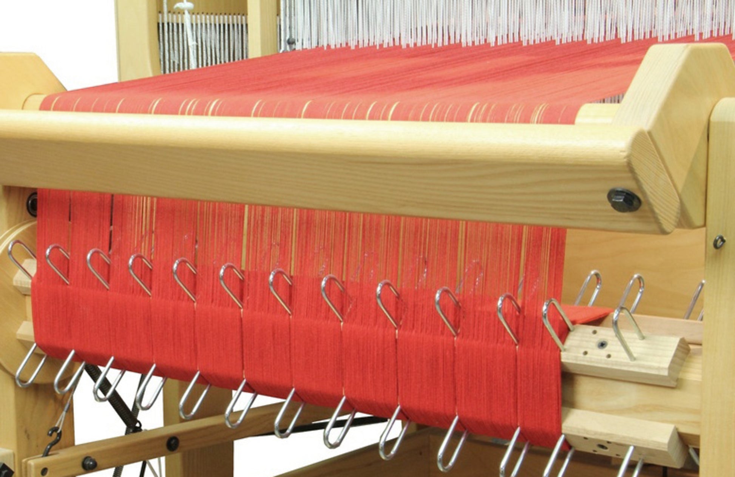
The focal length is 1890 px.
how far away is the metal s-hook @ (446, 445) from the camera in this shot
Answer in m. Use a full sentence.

The camera is separated from the metal s-hook @ (446, 445) by 1.64 metres.

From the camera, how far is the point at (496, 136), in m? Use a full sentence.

The point at (496, 136) sits 1.45 metres from the camera.

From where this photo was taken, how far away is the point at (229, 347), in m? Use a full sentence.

Along the camera's viewing axis, the point at (229, 347) is 1.74 metres out.

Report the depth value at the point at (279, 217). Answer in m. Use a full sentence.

The camera sees the point at (279, 217) at a depth of 1.73 metres.

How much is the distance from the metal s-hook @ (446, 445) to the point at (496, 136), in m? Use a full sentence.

The actual distance between the metal s-hook @ (446, 445) and the point at (496, 136) is close to 0.32 metres.

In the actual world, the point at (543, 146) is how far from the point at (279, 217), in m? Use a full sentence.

The point at (543, 146) and the point at (279, 217) are 0.38 metres apart.

